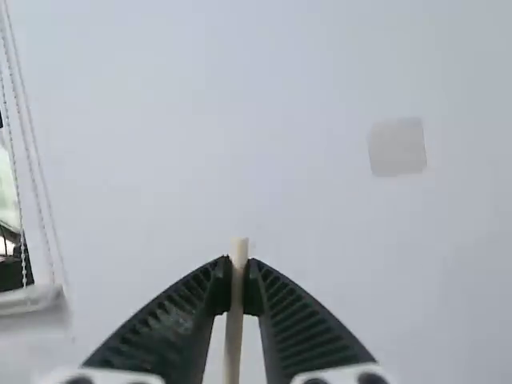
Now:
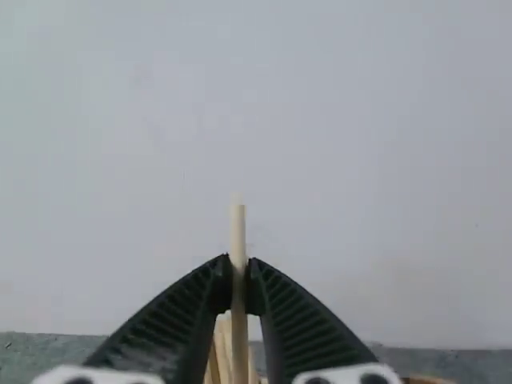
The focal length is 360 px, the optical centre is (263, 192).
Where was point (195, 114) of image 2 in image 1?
[298, 258]
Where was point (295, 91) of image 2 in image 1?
[373, 242]
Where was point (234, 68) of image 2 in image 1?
[326, 226]
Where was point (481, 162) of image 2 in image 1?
out of view
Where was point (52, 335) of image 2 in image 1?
out of view
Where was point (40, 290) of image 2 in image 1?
out of view
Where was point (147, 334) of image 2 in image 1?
on the gripper
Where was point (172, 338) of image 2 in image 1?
on the gripper
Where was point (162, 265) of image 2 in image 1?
out of view
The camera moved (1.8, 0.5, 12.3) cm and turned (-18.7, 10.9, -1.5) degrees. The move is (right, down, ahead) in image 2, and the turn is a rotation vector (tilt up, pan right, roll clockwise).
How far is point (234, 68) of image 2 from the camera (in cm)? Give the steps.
In image 1: (326, 226)
Lens distortion: small
Corrected for the turn = (326, 226) rotated by (18.7, -10.9, 1.5) degrees = (258, 108)
Parallax in y = 108 − 68 = 40 px
Pixels from centre = 108 − 192 = -84 px
Depth = (focal length × move down − pixels from centre × move ahead) / parallax = (360 × 0.5 − (-84) × 12.3) / 40 = (180 − (-1033.2)) / 40 = 1213.2 / 40 = 30.3 cm
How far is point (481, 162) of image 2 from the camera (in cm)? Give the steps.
In image 1: out of view, so can't triangulate
Depth ≈ 29.2 cm
